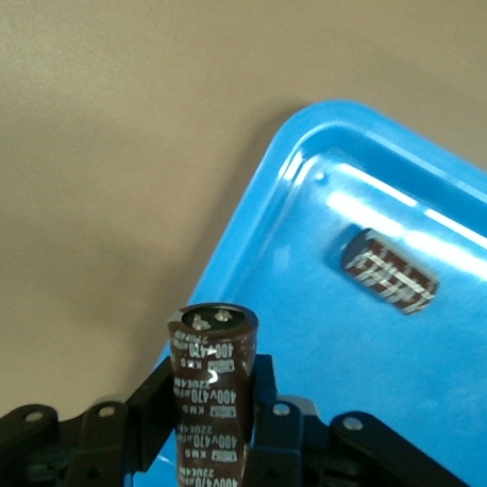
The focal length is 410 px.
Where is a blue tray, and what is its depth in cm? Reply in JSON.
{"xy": [450, 349], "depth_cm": 25.4}
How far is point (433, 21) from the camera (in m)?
0.231
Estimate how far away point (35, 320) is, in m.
0.246
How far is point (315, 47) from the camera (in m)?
0.230
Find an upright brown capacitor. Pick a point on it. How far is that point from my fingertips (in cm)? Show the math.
Where the fingertips would meet: at (214, 392), depth ≈ 16.4 cm
Upright brown capacitor: at (213, 386), depth ≈ 12.5 cm
Forward = object depth − fingertip depth = 12.5 − 16.4 = -3.9 cm
Right of the fingertips ≈ 0.2 cm
Down from the fingertips ≈ -1.6 cm
Distance = √(forward² + right² + down²) = √((-3.9)² + 0.2² + (-1.6)²) = 4.2 cm
